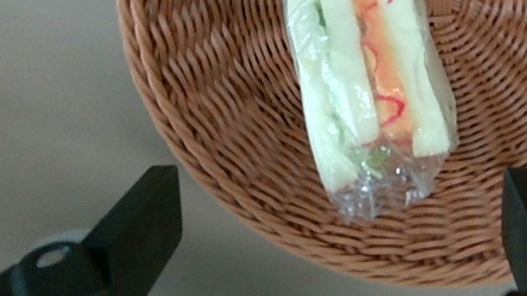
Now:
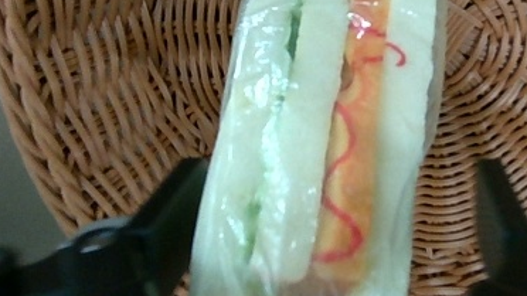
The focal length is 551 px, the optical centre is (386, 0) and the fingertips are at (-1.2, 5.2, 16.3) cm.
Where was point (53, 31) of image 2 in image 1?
[186, 97]
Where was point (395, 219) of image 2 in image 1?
[418, 85]
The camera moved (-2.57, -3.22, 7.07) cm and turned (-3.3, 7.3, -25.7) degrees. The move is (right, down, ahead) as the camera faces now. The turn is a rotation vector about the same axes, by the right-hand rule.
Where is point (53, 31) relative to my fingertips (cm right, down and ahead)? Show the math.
Same point in image 1: (186, 97)
Lens distortion: small
Without the rotation = (186, 97) rotated by (3.3, -7.3, 25.7) degrees = (88, -47)
Parallax in y = -47 - 31 = -78 px
Pixels from centre = -47 - 0 = -47 px
Depth = (focal length * move down - pixels from centre * move ahead) / parallax = (551 * (-3.22) - (-47) * 7.07) / (-78) = (-1774.22 - (-332.29)) / (-78) = -1441.93 / (-78) = 18.5 cm
Right of the camera = (x - centre x) * depth / focal length = (53 - 386) * 18.5 / 551 = -11.2 cm
Down from the camera = (y - centre y) * depth / focal length = (31 - 0) * 18.5 / 551 = 1.0 cm
Offset = (right, down, depth) - fingertips = (-11.2, 1.0, 18.5) - (-1.2, 5.2, 16.3) = (-10.0, -4.2, 2.2) cm
Between the fingers? no
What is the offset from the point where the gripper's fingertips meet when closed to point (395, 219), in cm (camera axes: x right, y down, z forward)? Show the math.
Same point in image 1: (418, 85)
Lens distortion: small
Without the rotation = (418, 85) rotated by (3.3, -7.3, 25.7) degrees = (317, 44)
Parallax in y = 44 - 219 = -175 px
Pixels from centre = 44 - 0 = 44 px
Depth = (focal length * move down - pixels from centre * move ahead) / parallax = (551 * (-3.22) - 44 * 7.07) / (-175) = (-1774.22 - 311.08) / (-175) = -2085.3 / (-175) = 11.9 cm
Right of the camera = (x - centre x) * depth / focal length = (395 - 386) * 11.9 / 551 = 0.2 cm
Down from the camera = (y - centre y) * depth / focal length = (219 - 0) * 11.9 / 551 = 4.7 cm
Offset = (right, down, depth) - fingertips = (0.2, 4.7, 11.9) - (-1.2, 5.2, 16.3) = (1.4, -0.5, -4.4) cm
Between the fingers? maybe
